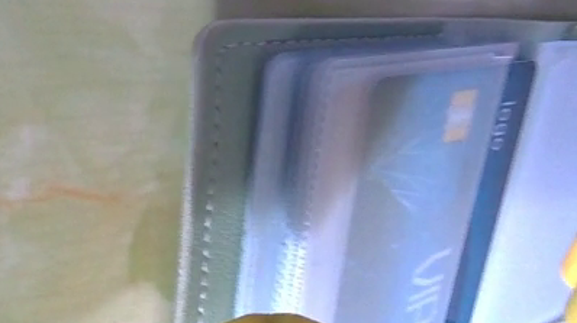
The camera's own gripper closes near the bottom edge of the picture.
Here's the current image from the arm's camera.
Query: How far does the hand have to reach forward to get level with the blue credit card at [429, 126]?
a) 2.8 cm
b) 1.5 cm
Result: a
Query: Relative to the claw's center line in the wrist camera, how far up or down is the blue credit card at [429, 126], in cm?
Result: Up by 1.9 cm
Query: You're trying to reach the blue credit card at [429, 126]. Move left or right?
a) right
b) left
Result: a
